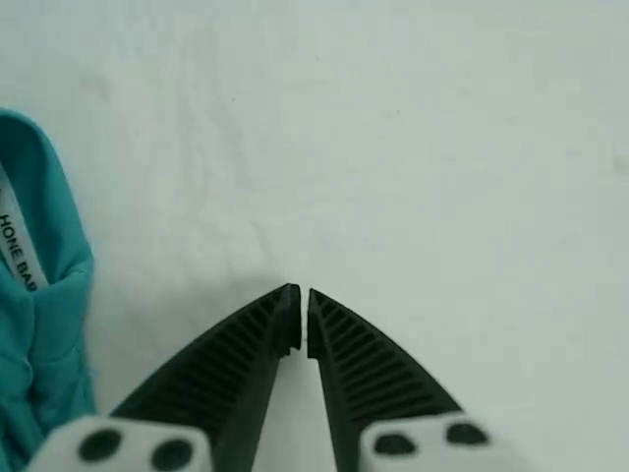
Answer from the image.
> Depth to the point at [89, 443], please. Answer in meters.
0.072 meters
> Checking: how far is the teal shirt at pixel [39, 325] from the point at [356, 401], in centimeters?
9.0 centimeters
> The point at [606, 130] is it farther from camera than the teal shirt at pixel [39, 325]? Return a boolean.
true
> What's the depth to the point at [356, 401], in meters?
0.086 meters
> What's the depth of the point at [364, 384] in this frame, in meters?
0.091 meters
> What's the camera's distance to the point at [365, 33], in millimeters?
149 millimeters
